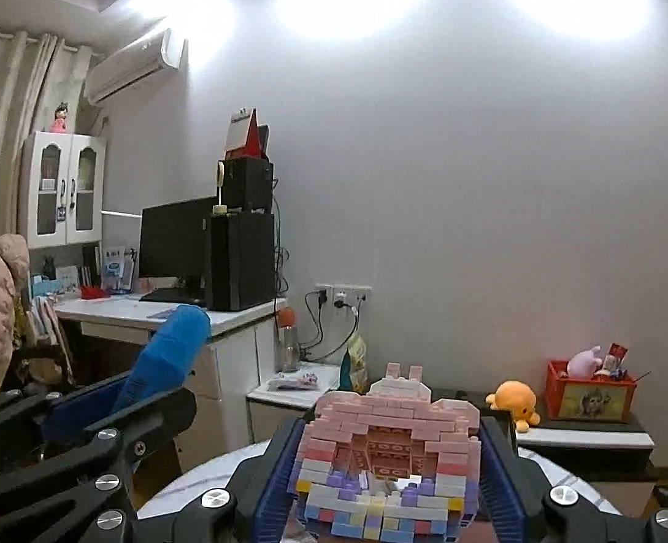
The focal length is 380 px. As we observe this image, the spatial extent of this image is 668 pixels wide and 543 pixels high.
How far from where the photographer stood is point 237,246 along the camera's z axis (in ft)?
4.49

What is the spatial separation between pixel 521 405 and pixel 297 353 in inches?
36.33

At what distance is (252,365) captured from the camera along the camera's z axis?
137.0 centimetres

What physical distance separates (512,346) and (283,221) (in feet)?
3.56

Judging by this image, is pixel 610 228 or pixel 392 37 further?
pixel 392 37

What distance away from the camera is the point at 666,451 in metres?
1.04

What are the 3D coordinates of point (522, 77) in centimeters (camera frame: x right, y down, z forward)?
(70.5, -81.1, 123.2)

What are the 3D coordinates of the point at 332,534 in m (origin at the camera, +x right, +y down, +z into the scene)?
(-0.002, 0.060, 0.072)

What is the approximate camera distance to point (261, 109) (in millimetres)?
1654

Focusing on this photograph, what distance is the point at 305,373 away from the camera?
146.1 cm

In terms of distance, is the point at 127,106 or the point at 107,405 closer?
the point at 107,405

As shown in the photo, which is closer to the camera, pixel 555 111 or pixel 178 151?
pixel 555 111

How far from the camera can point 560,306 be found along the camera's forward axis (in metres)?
1.24

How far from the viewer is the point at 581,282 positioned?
1.21 m

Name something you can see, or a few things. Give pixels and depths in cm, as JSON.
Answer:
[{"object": "pink brick-built model", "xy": [388, 462], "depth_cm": 9.7}]

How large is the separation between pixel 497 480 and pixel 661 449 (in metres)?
1.83

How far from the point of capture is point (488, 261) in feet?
4.38

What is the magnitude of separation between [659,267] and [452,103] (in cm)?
104.5
